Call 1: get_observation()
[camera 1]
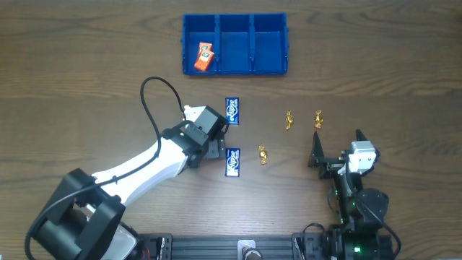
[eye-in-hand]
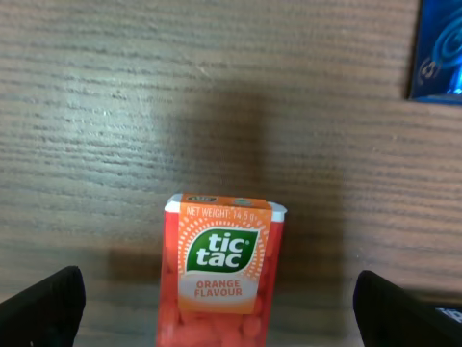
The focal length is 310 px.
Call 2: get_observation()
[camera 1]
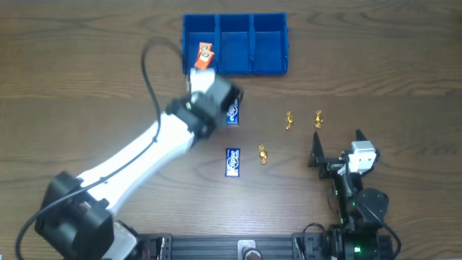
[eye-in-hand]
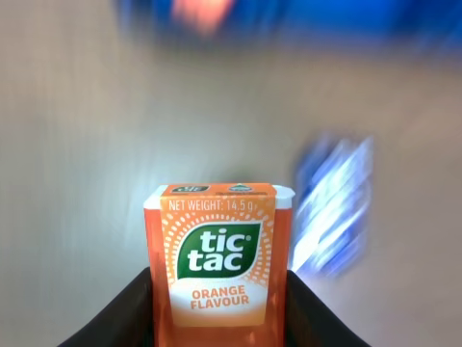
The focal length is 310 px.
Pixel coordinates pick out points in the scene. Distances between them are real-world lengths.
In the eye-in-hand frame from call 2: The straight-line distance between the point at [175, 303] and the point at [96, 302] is 16.7 centimeters.
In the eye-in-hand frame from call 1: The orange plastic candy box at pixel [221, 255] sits 8.8 centimeters from the camera.
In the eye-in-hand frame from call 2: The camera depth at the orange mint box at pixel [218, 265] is 7.4 centimeters.
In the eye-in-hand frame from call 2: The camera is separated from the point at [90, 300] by 21.1 centimeters.
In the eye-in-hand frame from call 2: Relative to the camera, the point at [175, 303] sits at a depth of 7.6 centimeters.
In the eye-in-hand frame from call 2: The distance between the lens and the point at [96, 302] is 21.1 centimeters.
